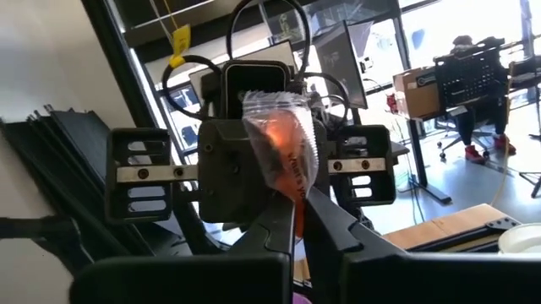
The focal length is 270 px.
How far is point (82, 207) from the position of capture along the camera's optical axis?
254.5 cm

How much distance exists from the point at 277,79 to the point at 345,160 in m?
0.078

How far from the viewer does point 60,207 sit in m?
2.521

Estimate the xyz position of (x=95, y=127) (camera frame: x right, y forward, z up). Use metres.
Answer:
(-2.175, 3.275, 0.298)

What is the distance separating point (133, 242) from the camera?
2.741 meters

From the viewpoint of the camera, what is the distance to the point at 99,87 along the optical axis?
338.3 cm

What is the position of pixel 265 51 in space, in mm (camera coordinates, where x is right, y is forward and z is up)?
(-127, 3317, 1221)

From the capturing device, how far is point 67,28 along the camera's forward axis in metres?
3.248

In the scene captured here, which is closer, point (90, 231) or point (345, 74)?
point (345, 74)

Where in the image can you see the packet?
(283, 139)

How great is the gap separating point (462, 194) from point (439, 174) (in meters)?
0.486

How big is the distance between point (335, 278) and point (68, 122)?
351.0 cm

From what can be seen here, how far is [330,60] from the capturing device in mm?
1206

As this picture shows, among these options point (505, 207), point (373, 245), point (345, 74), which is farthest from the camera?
point (505, 207)

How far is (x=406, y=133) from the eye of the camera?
3.045 metres

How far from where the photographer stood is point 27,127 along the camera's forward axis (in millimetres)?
2522

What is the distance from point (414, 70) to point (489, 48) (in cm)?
50.3

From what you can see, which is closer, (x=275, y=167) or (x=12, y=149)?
(x=275, y=167)
